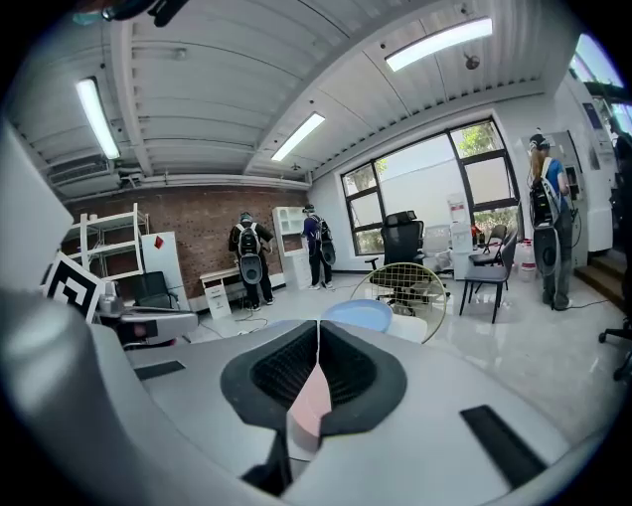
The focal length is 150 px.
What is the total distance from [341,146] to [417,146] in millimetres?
1559

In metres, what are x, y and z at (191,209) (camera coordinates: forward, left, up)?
(2.349, 2.393, 0.814)

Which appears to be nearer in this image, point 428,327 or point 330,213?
point 428,327

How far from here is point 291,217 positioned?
3.525 metres

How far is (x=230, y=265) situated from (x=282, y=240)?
4.392 feet

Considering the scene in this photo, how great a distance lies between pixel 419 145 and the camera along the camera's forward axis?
2.128 m

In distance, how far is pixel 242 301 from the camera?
105.84 inches

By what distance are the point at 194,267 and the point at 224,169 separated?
6.896ft

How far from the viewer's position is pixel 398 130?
6.657ft

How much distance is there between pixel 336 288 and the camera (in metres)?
2.807

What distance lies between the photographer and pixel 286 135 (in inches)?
85.22

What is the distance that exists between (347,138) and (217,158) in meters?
2.552

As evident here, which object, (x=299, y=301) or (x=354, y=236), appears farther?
(x=354, y=236)

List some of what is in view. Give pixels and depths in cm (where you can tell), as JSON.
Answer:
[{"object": "back blue plate", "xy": [359, 314], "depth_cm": 52.9}, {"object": "pink plate", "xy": [311, 402]}]

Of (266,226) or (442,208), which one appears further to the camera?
(266,226)

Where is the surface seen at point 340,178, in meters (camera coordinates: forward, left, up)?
(3.533, -0.613, 1.885)

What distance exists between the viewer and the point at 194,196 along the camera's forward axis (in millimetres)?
2372

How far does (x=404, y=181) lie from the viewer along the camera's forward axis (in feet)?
8.337
